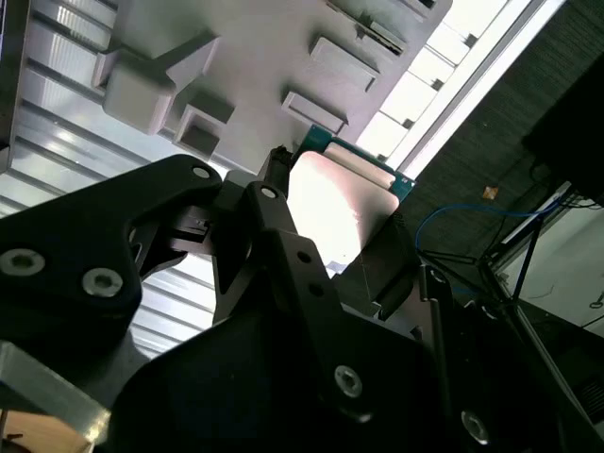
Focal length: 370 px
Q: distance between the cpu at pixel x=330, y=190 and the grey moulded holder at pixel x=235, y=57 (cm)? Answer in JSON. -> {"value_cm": 21}
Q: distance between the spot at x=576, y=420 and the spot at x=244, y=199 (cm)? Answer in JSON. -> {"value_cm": 10}
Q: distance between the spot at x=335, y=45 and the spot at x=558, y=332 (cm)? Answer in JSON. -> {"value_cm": 179}
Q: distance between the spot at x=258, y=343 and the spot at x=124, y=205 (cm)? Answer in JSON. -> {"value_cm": 4}
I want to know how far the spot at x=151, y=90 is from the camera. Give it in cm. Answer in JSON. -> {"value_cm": 18}
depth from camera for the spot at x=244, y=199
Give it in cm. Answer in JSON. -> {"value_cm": 11}
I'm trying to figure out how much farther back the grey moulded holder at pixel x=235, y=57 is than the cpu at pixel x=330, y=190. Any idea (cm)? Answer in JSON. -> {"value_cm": 16}
